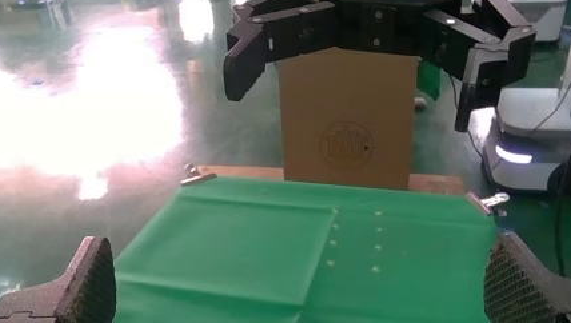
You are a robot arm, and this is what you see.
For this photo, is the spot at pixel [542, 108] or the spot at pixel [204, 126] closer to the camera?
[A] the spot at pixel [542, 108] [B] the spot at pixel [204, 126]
A
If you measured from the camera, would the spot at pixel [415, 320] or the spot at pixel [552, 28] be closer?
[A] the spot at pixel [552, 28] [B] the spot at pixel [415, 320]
B
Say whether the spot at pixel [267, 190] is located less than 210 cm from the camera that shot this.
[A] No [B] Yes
B
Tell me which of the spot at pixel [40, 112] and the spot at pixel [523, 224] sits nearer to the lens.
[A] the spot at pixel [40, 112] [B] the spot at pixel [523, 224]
B
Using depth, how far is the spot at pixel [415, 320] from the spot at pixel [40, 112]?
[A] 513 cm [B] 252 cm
B
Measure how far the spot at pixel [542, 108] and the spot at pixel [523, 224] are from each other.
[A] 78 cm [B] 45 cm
B
